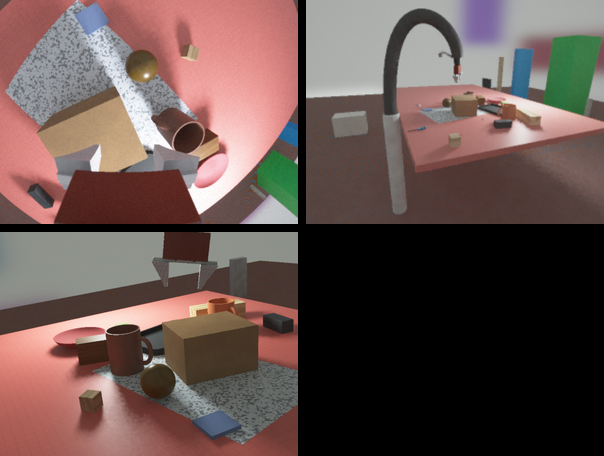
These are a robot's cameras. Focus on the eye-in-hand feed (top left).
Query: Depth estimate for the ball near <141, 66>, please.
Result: 263 mm.
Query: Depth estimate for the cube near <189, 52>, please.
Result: 320 mm.
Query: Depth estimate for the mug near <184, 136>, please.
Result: 372 mm.
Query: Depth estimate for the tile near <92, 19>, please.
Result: 259 mm.
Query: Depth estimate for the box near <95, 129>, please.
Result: 241 mm.
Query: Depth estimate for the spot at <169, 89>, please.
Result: 364 mm.
